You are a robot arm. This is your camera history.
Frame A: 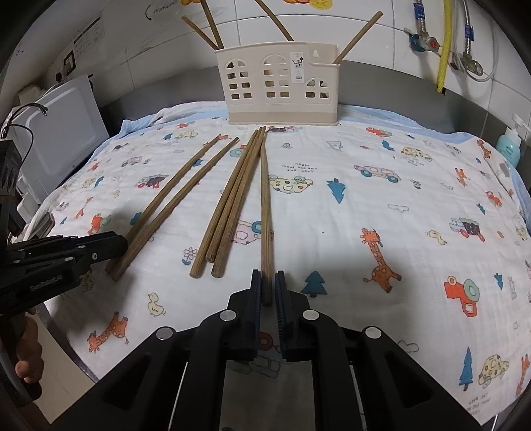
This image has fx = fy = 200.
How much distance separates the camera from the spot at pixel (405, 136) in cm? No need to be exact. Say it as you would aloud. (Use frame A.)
Twenty-seven centimetres.

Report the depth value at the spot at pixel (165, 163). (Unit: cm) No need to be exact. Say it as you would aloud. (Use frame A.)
Twenty-six centimetres.

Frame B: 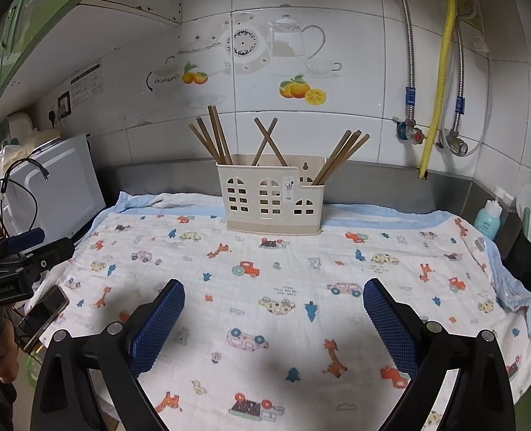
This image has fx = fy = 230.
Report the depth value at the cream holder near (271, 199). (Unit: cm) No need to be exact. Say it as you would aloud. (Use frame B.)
Forty centimetres.

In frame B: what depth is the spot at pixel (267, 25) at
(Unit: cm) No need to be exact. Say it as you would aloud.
Thirty-five centimetres.

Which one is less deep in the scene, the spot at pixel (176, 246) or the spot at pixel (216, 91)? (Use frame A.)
The spot at pixel (176, 246).

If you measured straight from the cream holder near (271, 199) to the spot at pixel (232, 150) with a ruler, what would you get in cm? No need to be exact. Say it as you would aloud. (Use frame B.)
Nineteen centimetres.

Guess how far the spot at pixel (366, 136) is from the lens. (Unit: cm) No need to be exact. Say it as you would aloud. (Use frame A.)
Twenty-six centimetres.

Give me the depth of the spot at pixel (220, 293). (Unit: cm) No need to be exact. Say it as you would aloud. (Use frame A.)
Thirteen centimetres.

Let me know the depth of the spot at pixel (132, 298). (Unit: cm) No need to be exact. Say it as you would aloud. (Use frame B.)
Thirty-one centimetres.

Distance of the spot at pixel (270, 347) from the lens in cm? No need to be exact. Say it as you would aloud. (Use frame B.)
Twenty-four centimetres.

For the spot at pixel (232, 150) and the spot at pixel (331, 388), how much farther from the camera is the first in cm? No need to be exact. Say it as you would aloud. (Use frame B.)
Thirty-three centimetres.

